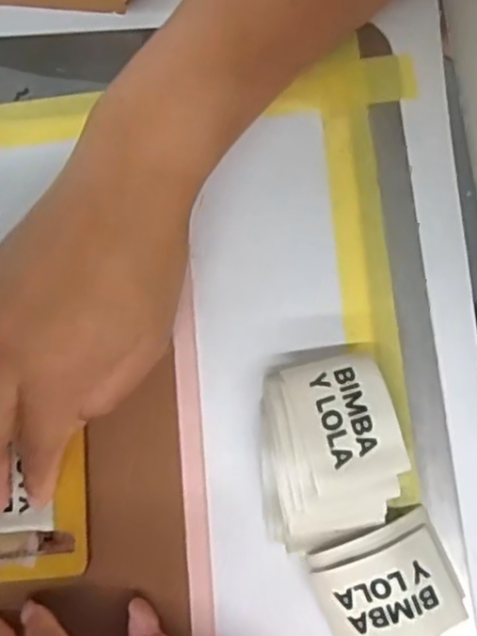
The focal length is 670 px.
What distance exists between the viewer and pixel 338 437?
0.914 ft

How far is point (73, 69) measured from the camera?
353 mm

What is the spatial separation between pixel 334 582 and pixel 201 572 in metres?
0.06

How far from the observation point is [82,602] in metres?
0.32

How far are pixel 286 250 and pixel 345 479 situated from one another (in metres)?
0.11

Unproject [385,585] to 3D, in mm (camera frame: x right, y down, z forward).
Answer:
(61, 110, 280)

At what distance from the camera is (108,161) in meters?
0.26

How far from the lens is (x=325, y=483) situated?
0.914ft

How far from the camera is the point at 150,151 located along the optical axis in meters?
0.26

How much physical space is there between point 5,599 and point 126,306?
0.16 metres

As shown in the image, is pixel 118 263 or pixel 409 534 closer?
pixel 118 263

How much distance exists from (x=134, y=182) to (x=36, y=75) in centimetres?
13.8

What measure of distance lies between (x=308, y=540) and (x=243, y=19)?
214mm

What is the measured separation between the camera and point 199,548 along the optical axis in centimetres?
30.7

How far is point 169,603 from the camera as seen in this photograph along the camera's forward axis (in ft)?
1.01

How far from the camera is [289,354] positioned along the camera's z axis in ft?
1.03

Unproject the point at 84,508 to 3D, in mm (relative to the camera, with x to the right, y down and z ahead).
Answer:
(-69, 86, 316)

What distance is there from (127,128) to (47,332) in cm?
8.4

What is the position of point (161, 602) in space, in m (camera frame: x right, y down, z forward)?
(-0.033, 0.125, 0.308)
